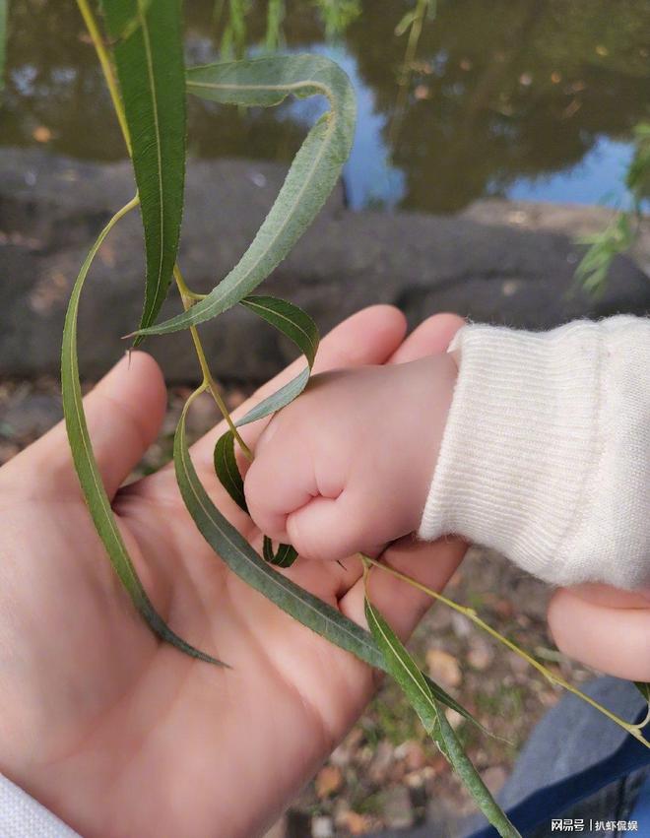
distance the willow leaf at 93,470 to the ribbed cuff at 520,442: 4 inches
the ribbed cuff at 520,442 camera distance: 10 inches
